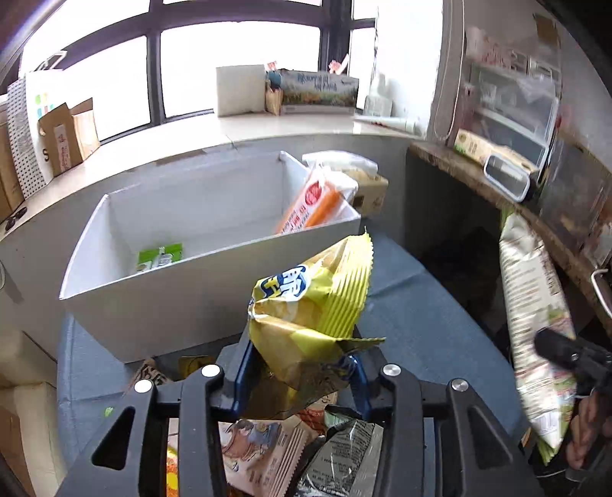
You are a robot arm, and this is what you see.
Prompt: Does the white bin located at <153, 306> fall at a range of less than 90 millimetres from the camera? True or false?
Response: false

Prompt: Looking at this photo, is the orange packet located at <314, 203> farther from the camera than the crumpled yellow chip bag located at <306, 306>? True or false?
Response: true

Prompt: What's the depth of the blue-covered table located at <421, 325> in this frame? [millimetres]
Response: approx. 262 millimetres

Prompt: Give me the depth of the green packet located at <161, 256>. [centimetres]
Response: approx. 30.4 centimetres

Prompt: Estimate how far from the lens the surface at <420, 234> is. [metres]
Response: approx. 0.880 metres

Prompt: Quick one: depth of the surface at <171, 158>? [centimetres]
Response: approx. 32.6 centimetres

